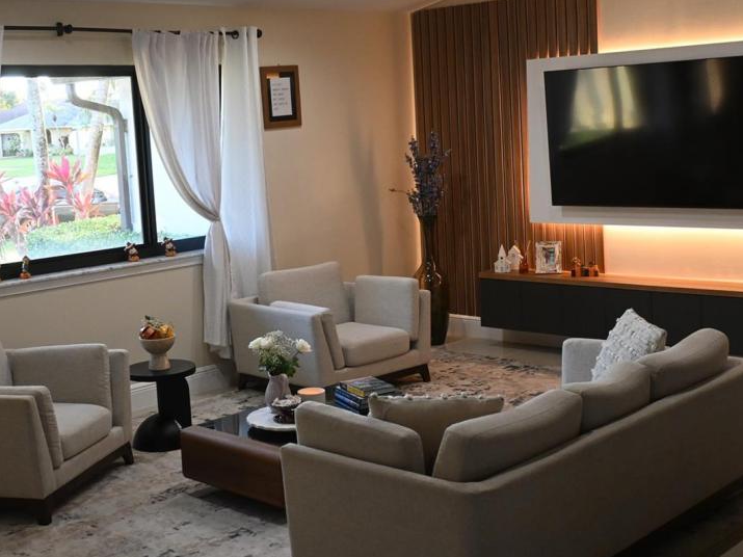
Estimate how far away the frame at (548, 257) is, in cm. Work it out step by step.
Endpoints: (548, 240), (548, 274)
Physical size ≈ 22.8 cm
Size in the image = 274 − 240 = 34 px
Focal length ≈ 1060 px
Depth = focal length × physical size ÷ size in the image = 1060 × 22.8 ÷ 34 = 710.8 cm
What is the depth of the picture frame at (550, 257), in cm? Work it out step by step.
Endpoints: (548, 240), (548, 274)
Physical size ≈ 22.8 cm
Size in the image = 274 − 240 = 34 px
Depth = focal length × physical size ÷ size in the image = 1060 × 22.8 ÷ 34 = 710.8 cm
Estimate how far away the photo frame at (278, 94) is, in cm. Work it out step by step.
Endpoints: (278, 65), (283, 128)
Physical size ≈ 42.1 cm
Size in the image = √((283 − 278)² + (128 − 65)²) = 63 px
Depth = focal length × physical size ÷ size in the image = 1060 × 42.1 ÷ 63 = 708.3 cm
